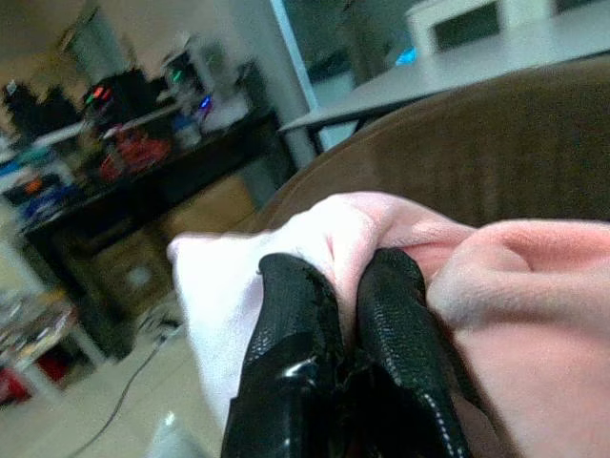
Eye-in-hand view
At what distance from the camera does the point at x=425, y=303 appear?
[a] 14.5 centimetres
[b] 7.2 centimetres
[b]
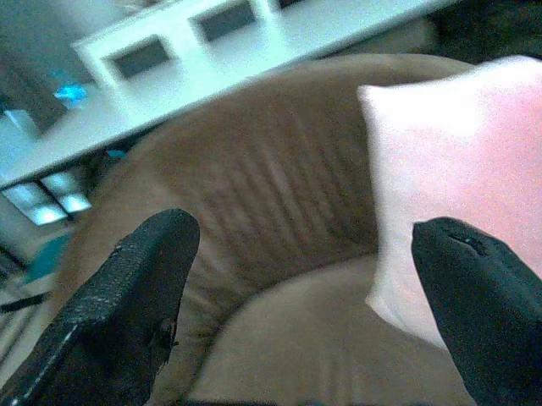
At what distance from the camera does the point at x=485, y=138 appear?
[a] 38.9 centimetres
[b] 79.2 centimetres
[a]
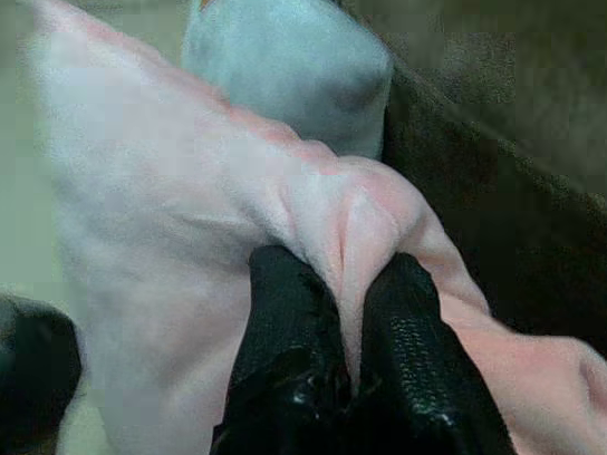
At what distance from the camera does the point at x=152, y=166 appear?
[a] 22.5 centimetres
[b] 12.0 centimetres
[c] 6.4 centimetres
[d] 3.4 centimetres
[b]
